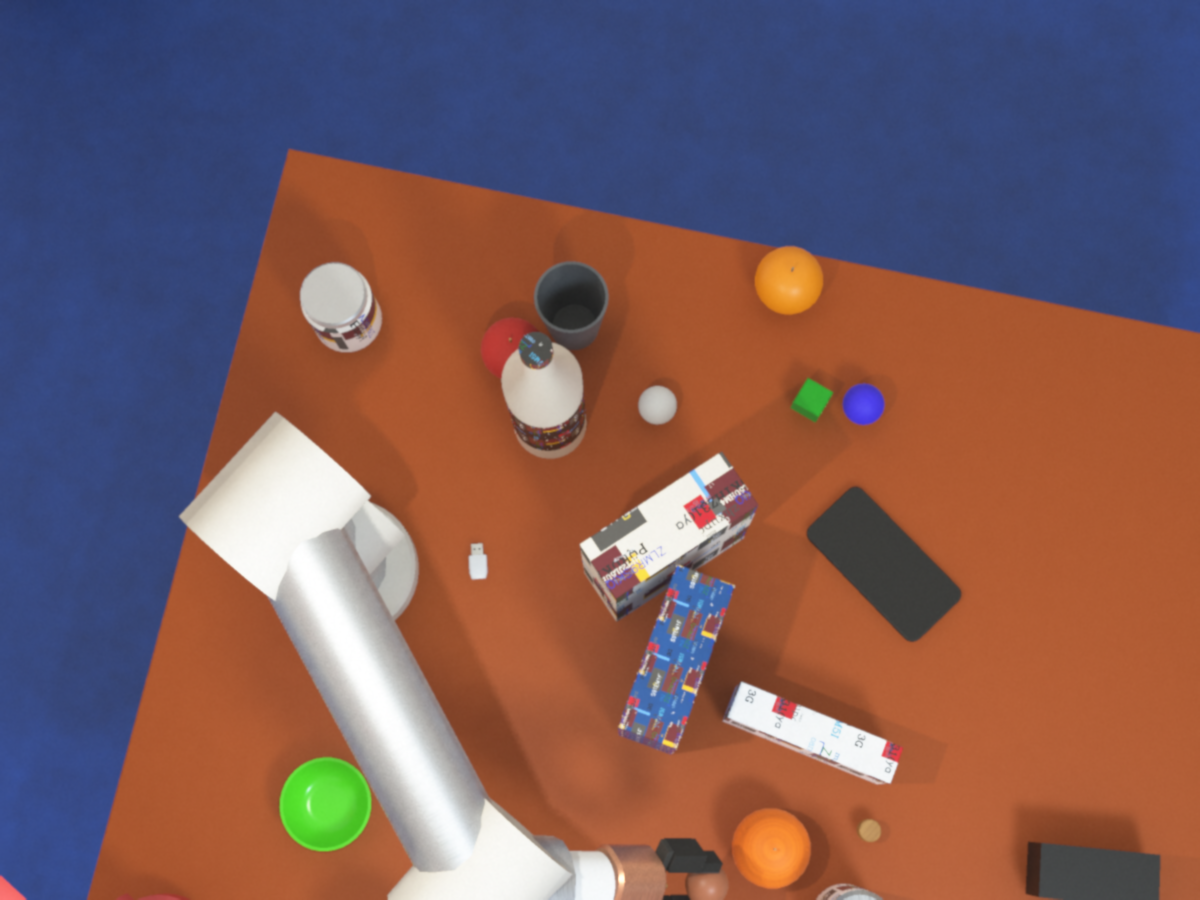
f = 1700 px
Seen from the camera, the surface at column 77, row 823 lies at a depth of 8 ft.
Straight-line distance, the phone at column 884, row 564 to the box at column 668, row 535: 1 ft.
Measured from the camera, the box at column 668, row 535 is 5 ft away.
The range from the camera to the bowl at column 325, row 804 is 6 ft.
